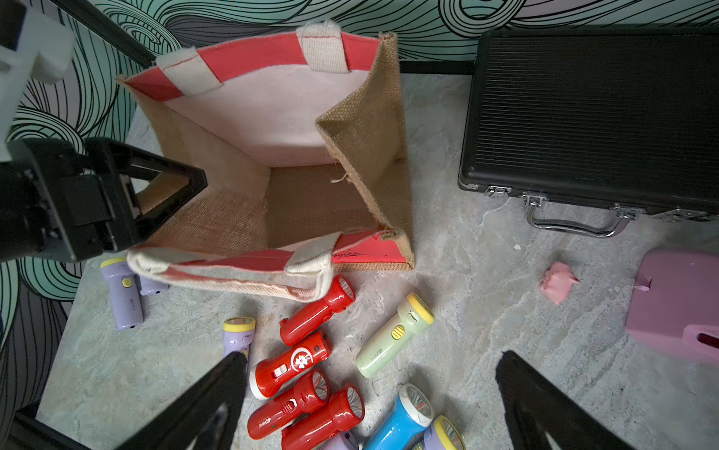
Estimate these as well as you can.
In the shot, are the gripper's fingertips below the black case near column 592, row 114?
yes
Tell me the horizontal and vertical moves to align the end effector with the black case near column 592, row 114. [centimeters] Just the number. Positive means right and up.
27.9, 6.0
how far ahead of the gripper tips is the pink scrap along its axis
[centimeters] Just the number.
19.3
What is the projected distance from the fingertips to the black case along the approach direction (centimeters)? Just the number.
27.3
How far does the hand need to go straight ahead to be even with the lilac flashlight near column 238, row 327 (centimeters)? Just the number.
21.1
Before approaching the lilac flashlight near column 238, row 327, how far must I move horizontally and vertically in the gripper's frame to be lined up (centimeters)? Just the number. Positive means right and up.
-19.3, -21.4
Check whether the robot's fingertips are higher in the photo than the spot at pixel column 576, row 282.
no
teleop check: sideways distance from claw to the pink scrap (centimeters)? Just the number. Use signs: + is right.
24.3
